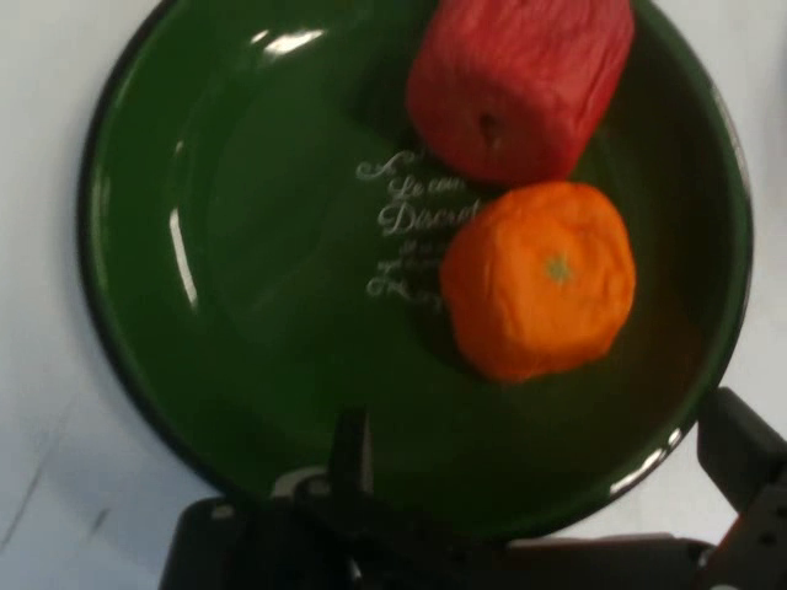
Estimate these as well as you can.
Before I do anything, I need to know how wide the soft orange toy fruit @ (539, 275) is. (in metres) I'd say 0.060 metres.
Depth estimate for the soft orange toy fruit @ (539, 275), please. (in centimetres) Roughly 22.5 centimetres from the viewpoint.
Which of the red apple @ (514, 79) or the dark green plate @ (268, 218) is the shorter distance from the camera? The red apple is in front.
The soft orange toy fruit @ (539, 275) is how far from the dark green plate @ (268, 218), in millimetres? I'd say 103 millimetres.
